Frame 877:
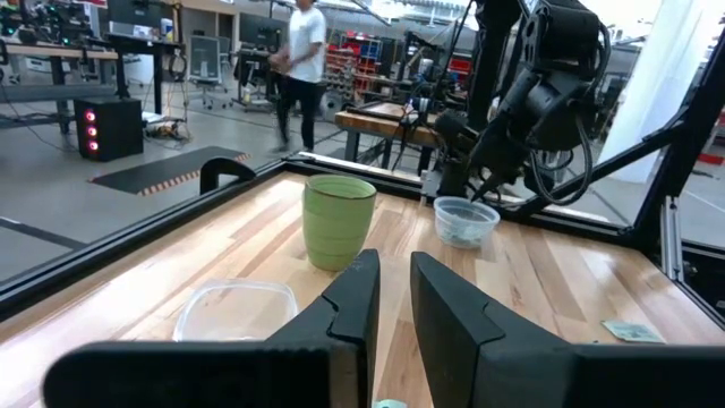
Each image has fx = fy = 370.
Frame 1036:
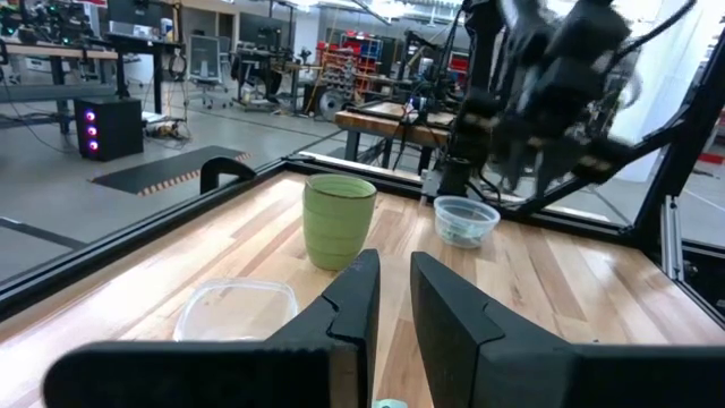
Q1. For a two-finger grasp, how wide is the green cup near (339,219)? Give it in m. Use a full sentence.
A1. The estimated width of the green cup near (339,219) is 0.086 metres.

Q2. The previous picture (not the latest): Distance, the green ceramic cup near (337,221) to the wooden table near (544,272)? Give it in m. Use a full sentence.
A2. The green ceramic cup near (337,221) and the wooden table near (544,272) sit about 0.348 metres from each other.

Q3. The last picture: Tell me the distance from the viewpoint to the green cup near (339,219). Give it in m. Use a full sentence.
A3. Along the camera's viewing axis, the green cup near (339,219) is 0.453 metres out.

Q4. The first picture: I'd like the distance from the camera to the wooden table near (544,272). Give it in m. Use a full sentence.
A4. The wooden table near (544,272) is at a depth of 0.574 metres.

